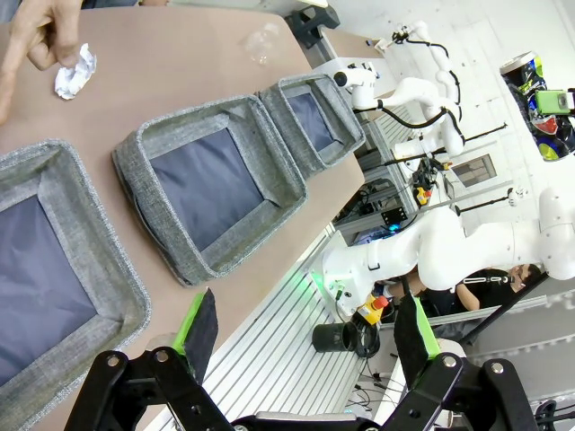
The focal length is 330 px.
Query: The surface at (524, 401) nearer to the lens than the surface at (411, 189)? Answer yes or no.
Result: Yes.
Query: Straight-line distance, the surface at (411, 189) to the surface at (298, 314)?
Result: 1.084m.
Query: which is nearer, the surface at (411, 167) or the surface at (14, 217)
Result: The surface at (14, 217).
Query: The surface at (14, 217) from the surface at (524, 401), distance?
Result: 0.439m.
